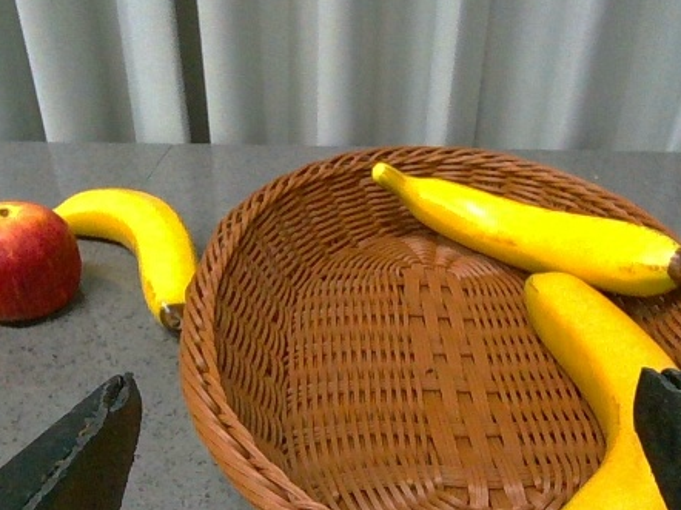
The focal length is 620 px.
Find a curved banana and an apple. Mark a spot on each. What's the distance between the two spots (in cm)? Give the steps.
Curved banana: pixel (618, 256), depth: about 32.0 cm
Apple: pixel (13, 250), depth: about 34.8 cm
Difference in the image plane: about 33.2 cm
Depth difference = 34.8 - 32.0 = 2.8 cm
Total distance = sqrt(difference in the image plane^2 + depth difference^2) = sqrt(33.2^2 + 2.8^2) = 33.3 cm
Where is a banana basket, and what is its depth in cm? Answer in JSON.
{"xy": [378, 396], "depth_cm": 30.4}
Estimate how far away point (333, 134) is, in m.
0.655
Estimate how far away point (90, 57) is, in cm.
63.8
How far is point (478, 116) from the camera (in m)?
0.668
